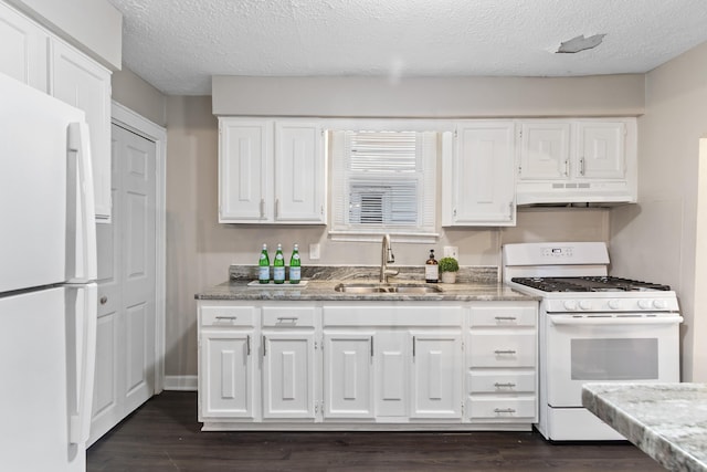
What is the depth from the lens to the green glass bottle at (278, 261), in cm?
310.9
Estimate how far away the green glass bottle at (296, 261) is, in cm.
310.5
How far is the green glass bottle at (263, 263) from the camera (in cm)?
309.0
